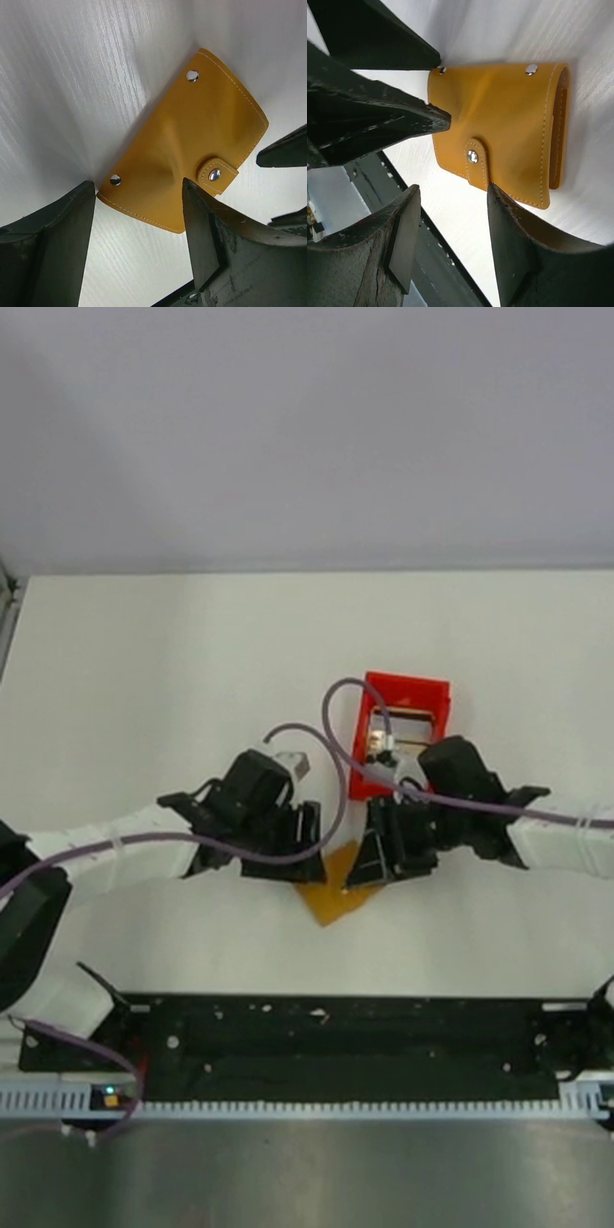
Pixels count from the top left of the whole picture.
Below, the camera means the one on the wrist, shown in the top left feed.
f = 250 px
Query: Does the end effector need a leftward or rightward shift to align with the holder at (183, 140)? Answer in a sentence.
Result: To reach the holder at (183, 140), the hand has to go right.
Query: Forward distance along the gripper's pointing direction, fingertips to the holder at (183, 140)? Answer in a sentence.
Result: Along where the gripper points, the separation between its tips and the holder at (183, 140) is 0.8 in.
